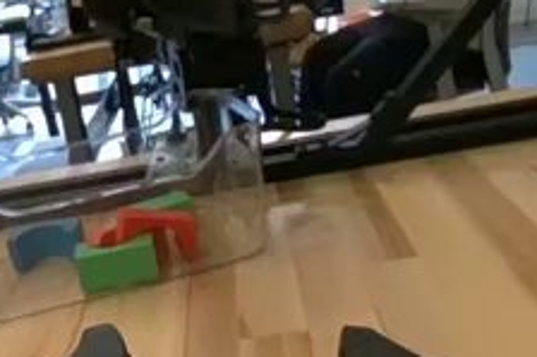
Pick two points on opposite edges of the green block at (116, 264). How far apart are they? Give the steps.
Real size ≈ 5.3 cm
Edge pixels: (79, 270), (157, 258)
Size in pixels = √((157 − 79)² + (270 − 258)²) = 79 px
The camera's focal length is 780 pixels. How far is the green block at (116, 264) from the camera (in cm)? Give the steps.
Depth = focal length × real size ÷ size in pixels = 780 × 5.3 ÷ 79 = 52.3 cm
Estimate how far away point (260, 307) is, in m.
0.455
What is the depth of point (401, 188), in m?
0.559
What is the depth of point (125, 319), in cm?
47.3
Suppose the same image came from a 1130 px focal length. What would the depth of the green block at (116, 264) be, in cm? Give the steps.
Depth = focal length × real size ÷ size in pixels = 1130 × 5.3 ÷ 79 = 75.8 cm
